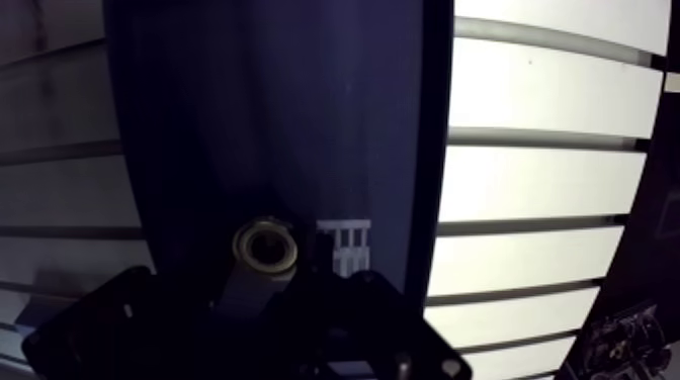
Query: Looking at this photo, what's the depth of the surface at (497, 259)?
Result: 20.3 centimeters
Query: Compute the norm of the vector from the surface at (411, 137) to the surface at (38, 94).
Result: 18.7 centimeters
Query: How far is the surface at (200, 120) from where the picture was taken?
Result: 15.7 centimeters
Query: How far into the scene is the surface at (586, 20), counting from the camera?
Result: 14.1 centimeters
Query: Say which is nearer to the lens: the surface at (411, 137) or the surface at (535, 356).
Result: the surface at (411, 137)
